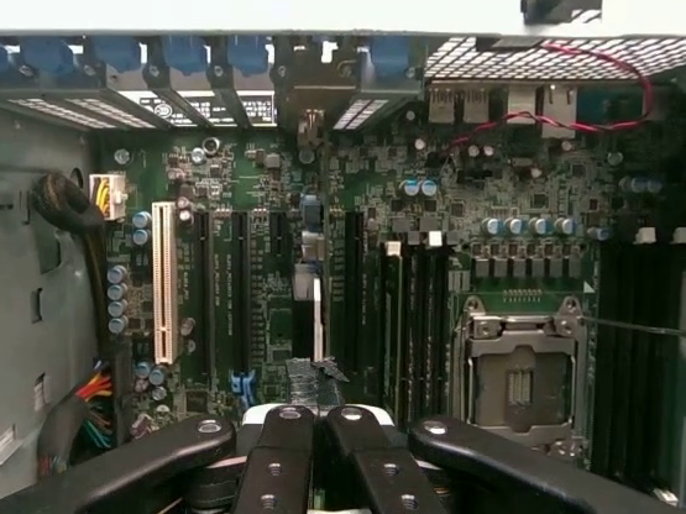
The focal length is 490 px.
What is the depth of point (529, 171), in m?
0.264
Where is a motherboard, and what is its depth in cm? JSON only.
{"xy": [415, 255], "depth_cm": 26.2}
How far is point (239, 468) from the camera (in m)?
0.094
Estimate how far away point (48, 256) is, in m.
0.219
